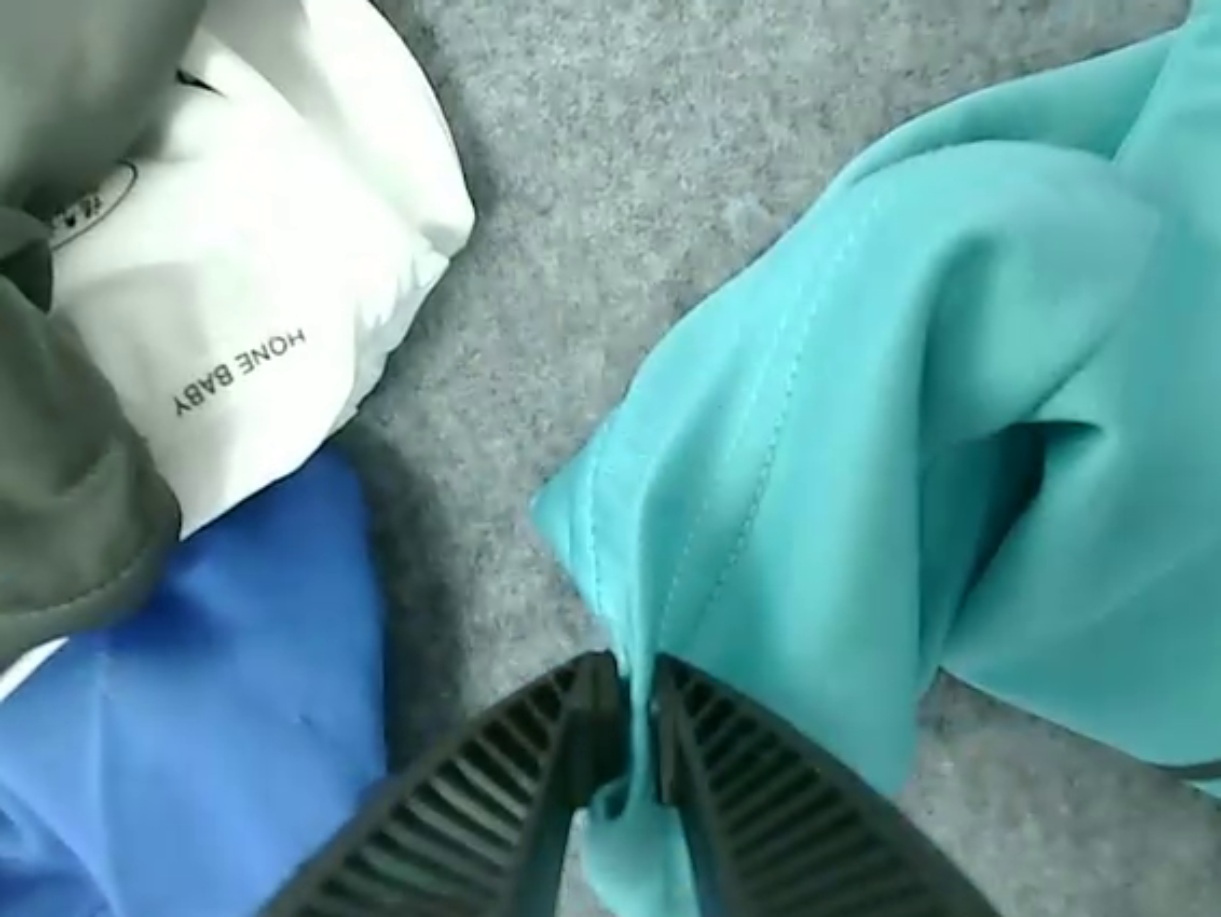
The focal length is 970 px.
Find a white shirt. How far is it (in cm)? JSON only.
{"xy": [281, 240], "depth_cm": 17.1}
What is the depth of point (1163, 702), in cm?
15.8
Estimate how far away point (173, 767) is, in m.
0.16
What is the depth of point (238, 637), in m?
0.17
